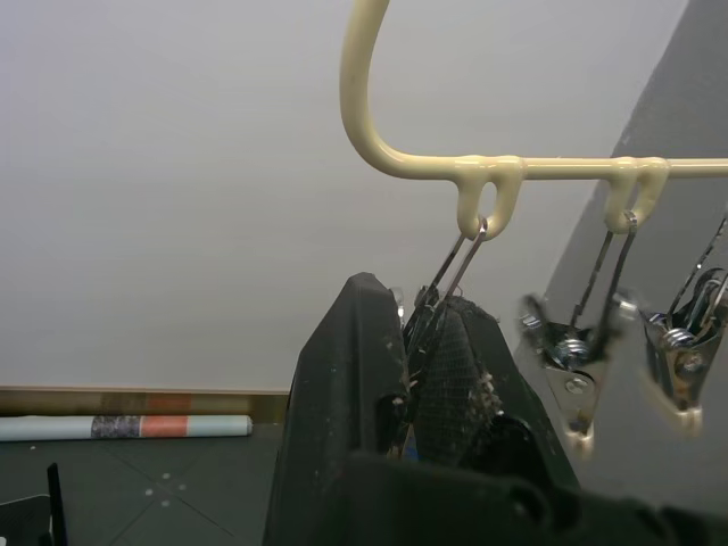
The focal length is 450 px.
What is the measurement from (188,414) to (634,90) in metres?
1.033

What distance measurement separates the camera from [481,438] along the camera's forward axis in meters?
0.066

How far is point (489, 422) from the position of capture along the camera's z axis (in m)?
0.065

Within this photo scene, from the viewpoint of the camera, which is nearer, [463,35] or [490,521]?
[490,521]

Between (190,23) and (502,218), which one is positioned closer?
(502,218)

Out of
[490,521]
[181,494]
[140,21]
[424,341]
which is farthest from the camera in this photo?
[181,494]

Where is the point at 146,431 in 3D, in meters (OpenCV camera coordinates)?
(-0.450, 0.329, 0.920)

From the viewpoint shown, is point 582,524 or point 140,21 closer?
point 582,524

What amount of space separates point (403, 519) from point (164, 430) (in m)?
1.017

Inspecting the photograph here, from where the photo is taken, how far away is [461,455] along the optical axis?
6.8 cm

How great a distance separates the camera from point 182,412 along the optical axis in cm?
94.3

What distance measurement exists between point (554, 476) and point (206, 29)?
63.8 centimetres

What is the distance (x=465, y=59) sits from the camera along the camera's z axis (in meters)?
0.635

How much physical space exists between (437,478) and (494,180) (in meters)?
0.082

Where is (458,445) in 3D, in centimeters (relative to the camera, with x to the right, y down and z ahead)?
(1.5, 2.7, 6.9)

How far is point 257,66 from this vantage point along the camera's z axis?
1.923 feet

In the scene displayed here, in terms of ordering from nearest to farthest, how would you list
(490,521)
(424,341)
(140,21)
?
(490,521)
(424,341)
(140,21)

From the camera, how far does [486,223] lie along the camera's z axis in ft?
0.384

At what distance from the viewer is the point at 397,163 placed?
0.107 metres

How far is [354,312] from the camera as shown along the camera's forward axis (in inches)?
3.10

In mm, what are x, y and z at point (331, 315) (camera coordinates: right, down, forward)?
(-6, 8, 82)

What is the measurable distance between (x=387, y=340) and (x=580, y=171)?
89 millimetres
